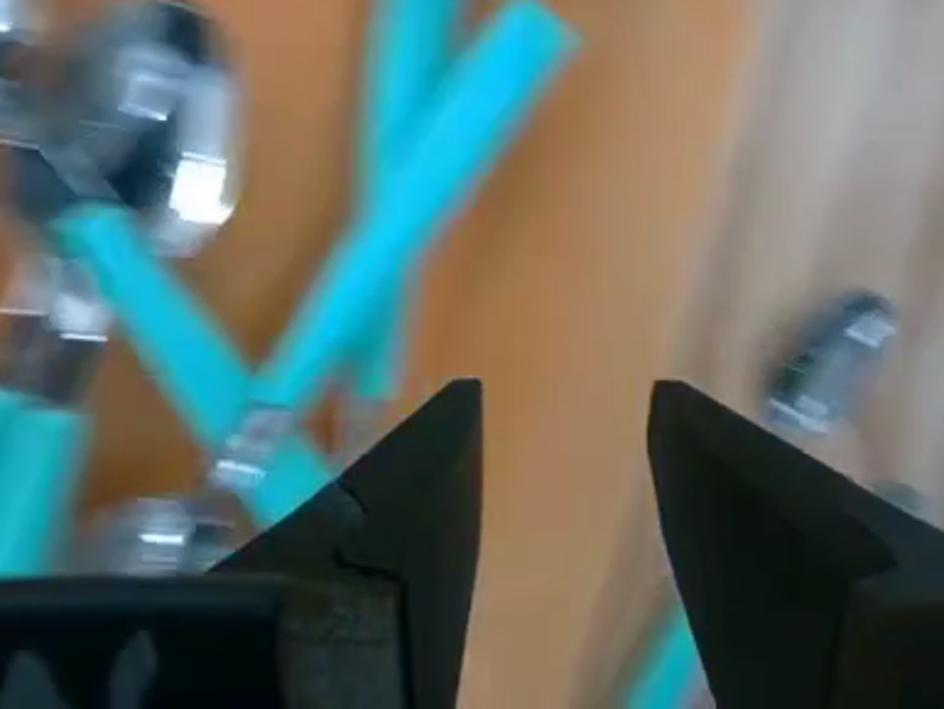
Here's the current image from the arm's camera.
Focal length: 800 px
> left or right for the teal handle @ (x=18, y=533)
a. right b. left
b. left
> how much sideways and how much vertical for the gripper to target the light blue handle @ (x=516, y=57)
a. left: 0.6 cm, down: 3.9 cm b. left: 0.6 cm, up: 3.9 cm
b. left: 0.6 cm, up: 3.9 cm
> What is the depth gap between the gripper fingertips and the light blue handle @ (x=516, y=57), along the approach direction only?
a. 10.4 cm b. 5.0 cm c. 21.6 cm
a. 10.4 cm
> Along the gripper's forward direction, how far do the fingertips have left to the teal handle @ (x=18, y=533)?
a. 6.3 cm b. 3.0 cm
b. 3.0 cm
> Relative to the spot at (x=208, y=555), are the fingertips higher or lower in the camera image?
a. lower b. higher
b. higher
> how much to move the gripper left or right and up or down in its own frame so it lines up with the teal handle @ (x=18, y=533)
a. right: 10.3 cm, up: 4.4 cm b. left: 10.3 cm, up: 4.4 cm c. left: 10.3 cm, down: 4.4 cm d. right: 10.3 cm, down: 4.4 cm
c. left: 10.3 cm, down: 4.4 cm
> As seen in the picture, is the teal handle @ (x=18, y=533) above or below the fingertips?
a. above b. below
b. below
